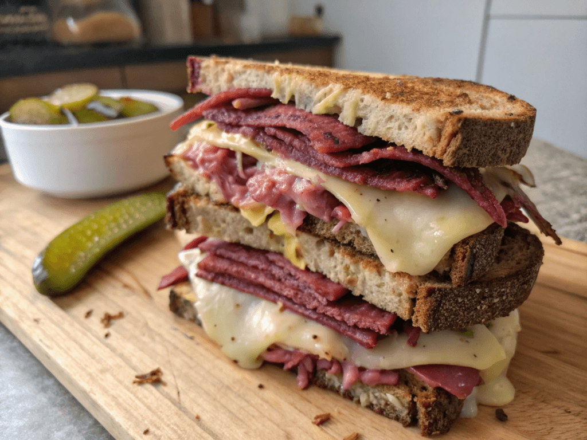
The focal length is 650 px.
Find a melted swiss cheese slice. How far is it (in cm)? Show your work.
Pixel: (378, 210)
Opposite edges: (190, 132), (458, 240)
Size in pixels = √((458 - 190)² + (240 - 132)²) = 289 px
Real size ≈ 8.7 cm
Depth = focal length · real size / size in pixels = 650 · 8.7 / 289 = 19.6 cm
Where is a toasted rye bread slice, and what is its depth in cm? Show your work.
Pixel: (371, 272)
Opposite edges: (166, 219), (524, 298)
Size in pixels = √((524 - 166)² + (298 - 219)²) = 367 px
Real size ≈ 12.0 cm
Depth = focal length · real size / size in pixels = 650 · 12.0 / 367 = 21.3 cm
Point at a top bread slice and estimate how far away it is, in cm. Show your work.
Pixel: (391, 107)
Opposite edges: (187, 63), (530, 136)
Size in pixels = √((530 - 187)² + (136 - 63)²) = 351 px
Real size ≈ 10.8 cm
Depth = focal length · real size / size in pixels = 650 · 10.8 / 351 = 20.0 cm
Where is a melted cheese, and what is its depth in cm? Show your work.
Pixel: (299, 333)
Opposite edges: (198, 312), (508, 359)
Size in pixels = √((508 - 198)² + (359 - 312)²) = 314 px
Real size ≈ 10.8 cm
Depth = focal length · real size / size in pixels = 650 · 10.8 / 314 = 22.4 cm
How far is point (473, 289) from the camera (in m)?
0.199
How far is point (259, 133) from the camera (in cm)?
22.3
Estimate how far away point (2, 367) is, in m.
0.222
